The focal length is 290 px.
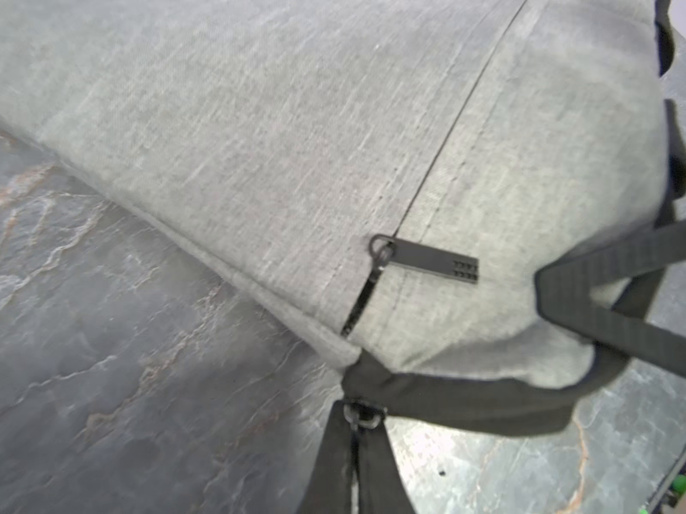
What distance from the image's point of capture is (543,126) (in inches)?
4.32

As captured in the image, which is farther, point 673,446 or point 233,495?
point 673,446

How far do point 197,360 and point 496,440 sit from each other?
0.149m

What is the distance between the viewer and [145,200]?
4.32 inches

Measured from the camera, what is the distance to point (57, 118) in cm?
11.5

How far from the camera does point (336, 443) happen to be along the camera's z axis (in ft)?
0.240

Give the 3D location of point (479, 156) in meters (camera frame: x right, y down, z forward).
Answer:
(0.049, -0.034, 0.103)

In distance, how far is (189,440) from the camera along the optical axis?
0.399 feet

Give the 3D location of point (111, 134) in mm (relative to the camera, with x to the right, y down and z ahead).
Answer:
(-92, -46, 114)

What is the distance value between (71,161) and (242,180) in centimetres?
7.6

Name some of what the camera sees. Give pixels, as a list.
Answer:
- small metal ring (373, 413)

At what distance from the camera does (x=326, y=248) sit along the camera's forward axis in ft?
0.301

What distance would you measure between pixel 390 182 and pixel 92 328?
140 mm

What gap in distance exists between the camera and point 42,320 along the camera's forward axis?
124 mm

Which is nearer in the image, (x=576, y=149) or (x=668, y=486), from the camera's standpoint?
(x=576, y=149)

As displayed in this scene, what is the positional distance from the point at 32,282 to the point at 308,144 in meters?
0.136

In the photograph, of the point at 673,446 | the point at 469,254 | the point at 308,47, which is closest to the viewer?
the point at 469,254

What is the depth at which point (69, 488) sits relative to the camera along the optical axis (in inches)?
4.35
